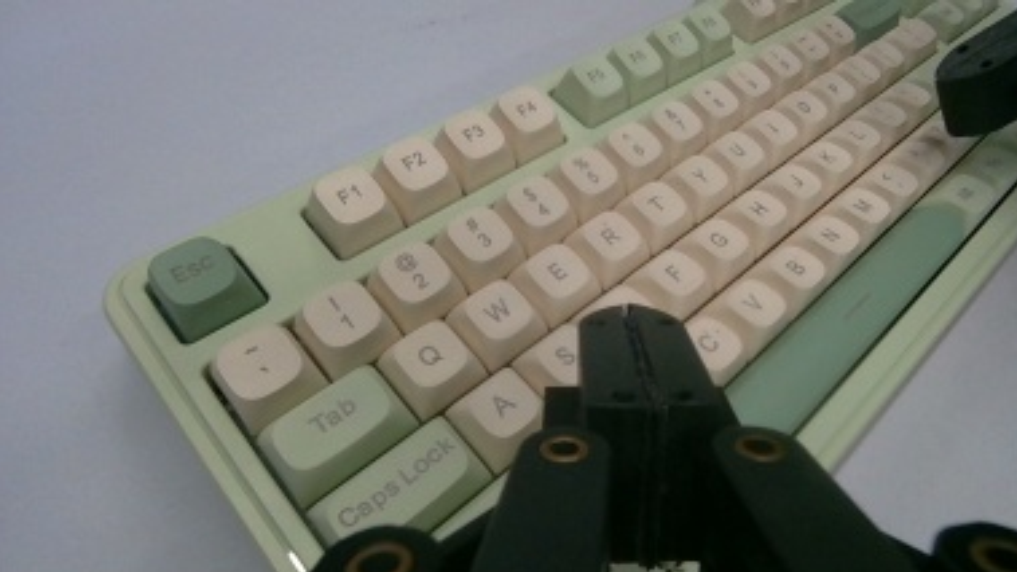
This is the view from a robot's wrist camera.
### How wide do my fingers need to spread to hold the green Esc key at x=202, y=286, in mm? Tell me briefly.
About 20 mm, judging by the image.

### how far away is the green Esc key at x=202, y=286 from the camera in this shot
[mm] Tell me briefly.
The depth is 124 mm.

